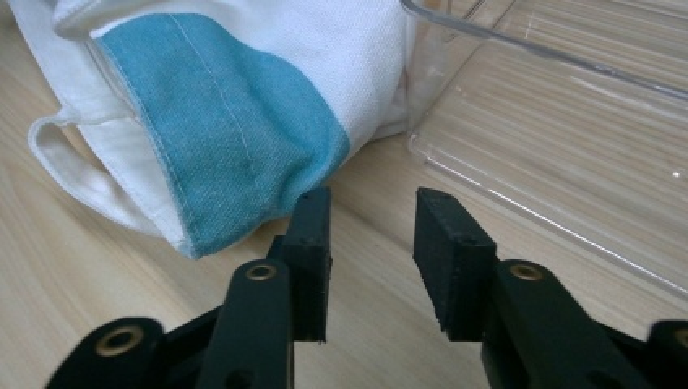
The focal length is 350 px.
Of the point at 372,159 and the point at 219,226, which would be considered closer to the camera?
the point at 219,226

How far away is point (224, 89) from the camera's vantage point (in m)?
0.111

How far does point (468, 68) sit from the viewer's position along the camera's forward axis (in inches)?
7.36

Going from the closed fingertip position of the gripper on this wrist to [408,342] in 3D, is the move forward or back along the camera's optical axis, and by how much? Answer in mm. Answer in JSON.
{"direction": "forward", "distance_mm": 19}

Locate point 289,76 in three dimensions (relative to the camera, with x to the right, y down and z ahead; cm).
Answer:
(-1.9, -4.2, 12.6)

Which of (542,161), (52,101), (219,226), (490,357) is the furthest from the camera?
(52,101)

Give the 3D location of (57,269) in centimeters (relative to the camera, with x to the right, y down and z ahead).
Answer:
(-13.7, 3.6, 16.8)

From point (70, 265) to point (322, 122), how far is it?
0.474 feet

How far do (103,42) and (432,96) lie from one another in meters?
0.133

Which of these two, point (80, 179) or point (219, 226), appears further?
point (80, 179)

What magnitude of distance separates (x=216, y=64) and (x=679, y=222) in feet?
0.593

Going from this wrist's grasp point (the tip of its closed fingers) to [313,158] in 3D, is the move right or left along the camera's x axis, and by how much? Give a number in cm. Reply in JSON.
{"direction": "left", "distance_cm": 1.9}

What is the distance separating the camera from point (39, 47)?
198mm

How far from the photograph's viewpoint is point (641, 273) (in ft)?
0.426

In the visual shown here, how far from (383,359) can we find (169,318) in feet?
0.298

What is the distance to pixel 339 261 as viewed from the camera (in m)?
0.149

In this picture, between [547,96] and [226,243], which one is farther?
[547,96]

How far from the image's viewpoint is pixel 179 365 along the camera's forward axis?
62mm

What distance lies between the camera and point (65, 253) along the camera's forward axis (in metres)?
0.171

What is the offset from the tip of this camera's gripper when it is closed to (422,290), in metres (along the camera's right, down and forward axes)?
(0.022, 0.032, 0.026)

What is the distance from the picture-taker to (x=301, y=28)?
5.14 inches

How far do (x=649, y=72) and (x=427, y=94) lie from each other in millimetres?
110

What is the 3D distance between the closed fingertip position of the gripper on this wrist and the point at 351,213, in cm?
4.7

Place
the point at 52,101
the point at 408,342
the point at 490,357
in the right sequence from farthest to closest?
1. the point at 52,101
2. the point at 408,342
3. the point at 490,357

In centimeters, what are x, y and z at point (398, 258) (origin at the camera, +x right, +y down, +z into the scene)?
(2.3, 2.7, 14.6)

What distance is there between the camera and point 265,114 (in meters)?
0.116

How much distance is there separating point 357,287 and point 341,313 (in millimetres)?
12
